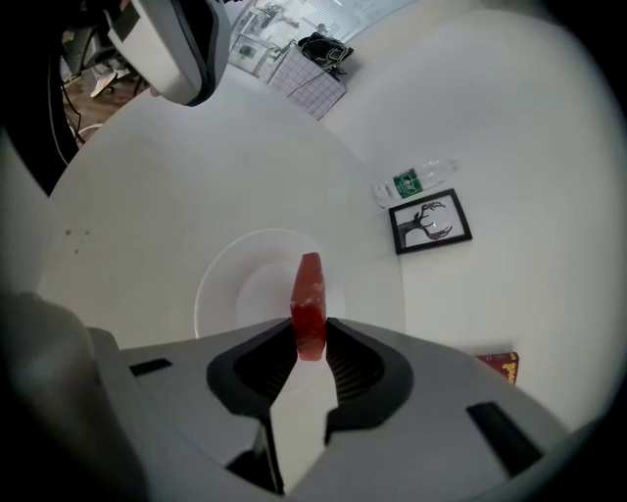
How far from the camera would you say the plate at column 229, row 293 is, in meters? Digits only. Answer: 0.104
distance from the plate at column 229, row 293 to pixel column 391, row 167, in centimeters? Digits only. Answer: 64.2
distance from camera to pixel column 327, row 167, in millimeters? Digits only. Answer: 255
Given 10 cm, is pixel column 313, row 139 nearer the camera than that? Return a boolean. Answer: false
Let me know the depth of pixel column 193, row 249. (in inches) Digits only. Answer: 3.8
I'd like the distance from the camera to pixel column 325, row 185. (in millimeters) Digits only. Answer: 234
